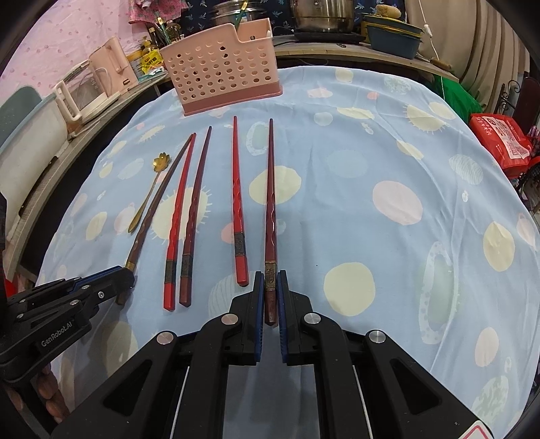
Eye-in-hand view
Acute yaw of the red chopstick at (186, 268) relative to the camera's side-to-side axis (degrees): 87°
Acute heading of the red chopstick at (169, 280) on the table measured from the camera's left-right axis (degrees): 88°
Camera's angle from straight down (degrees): 36°
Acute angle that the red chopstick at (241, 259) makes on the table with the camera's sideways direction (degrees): 85°
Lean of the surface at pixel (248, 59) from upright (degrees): 1°
